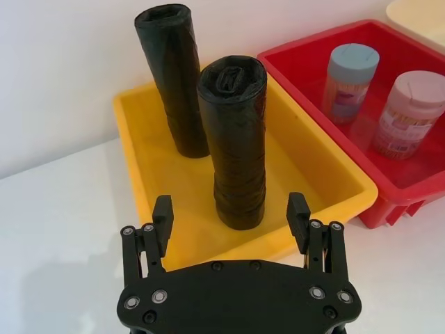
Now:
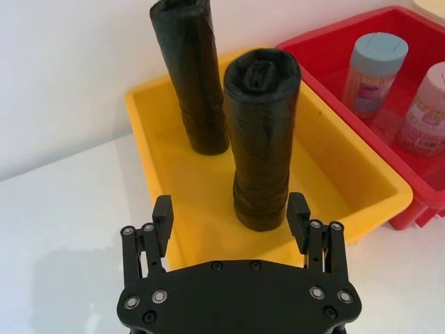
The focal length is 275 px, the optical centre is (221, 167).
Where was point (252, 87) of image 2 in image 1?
[222, 90]
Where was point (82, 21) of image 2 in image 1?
[71, 29]
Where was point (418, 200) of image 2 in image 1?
[384, 197]
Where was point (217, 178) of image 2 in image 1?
[201, 180]
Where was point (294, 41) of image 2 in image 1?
[275, 50]
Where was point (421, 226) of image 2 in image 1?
[391, 224]
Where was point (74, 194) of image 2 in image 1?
[62, 196]
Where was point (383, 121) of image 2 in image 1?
[360, 126]
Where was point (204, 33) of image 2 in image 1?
[185, 41]
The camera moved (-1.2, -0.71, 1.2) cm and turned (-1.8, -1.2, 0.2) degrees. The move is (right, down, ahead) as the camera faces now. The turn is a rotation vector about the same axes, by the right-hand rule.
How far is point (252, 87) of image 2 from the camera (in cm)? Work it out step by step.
Same point in image 1: (222, 90)
Lens distortion: small
Corrected for the turn = (222, 90) rotated by (1.8, 1.2, -0.2) degrees = (228, 81)
Parallax in x = 228 - 252 = -24 px
Pixels from centre = 228 - 221 = 7 px
Depth = (focal length * move right - pixels from centre * move ahead) / parallax = (275 * (-1.2) - 7 * 1.2) / (-24) = (-330 - 8.4) / (-24) = -338.4 / (-24) = 14.1 cm
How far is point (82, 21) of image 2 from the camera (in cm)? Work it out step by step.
Same point in image 1: (71, 29)
Lens distortion: small
Corrected for the turn = (71, 29) rotated by (1.8, 1.2, -0.2) degrees = (76, 20)
Parallax in x = 76 - 82 = -6 px, too small to triangulate
Depth ~ 25.9 cm
